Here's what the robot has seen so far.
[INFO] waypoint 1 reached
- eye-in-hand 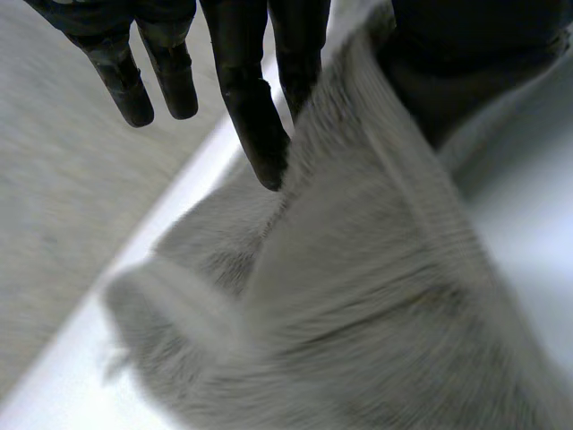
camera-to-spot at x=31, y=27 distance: 531 mm
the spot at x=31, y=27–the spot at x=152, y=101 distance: 194 mm
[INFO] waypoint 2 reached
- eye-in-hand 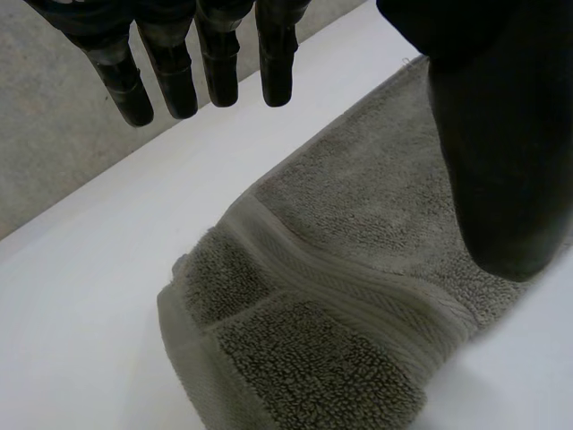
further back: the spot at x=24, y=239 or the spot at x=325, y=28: the spot at x=325, y=28
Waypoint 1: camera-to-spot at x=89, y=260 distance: 581 mm
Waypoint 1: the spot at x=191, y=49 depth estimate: 679 mm
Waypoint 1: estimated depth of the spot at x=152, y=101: 637 mm
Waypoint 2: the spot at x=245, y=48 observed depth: 689 mm
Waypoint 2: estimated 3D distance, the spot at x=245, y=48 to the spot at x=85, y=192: 403 mm
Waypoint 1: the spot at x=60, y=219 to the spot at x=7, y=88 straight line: 205 mm
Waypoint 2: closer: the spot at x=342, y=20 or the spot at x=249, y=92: the spot at x=249, y=92
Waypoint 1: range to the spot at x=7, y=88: 516 mm
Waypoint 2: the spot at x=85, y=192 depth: 599 mm
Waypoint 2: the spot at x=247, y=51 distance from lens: 697 mm
